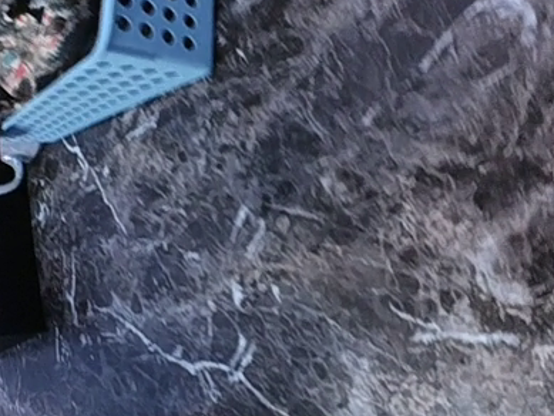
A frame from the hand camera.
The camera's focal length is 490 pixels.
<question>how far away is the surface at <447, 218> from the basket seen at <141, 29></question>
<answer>Approx. 19 centimetres.</answer>
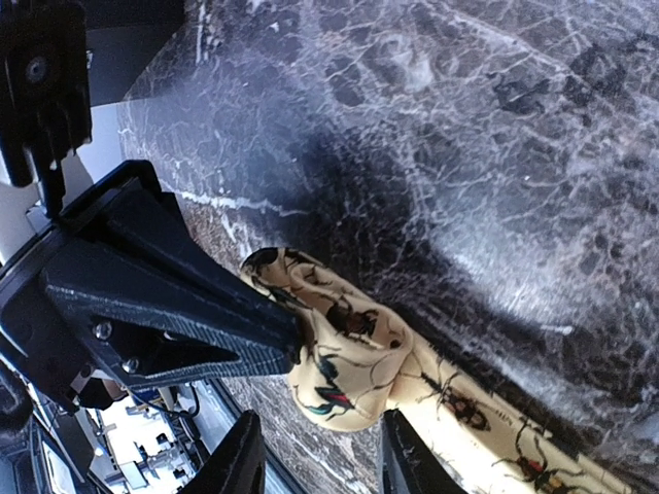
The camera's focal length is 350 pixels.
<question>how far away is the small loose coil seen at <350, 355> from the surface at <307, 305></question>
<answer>Approx. 3 centimetres.</answer>
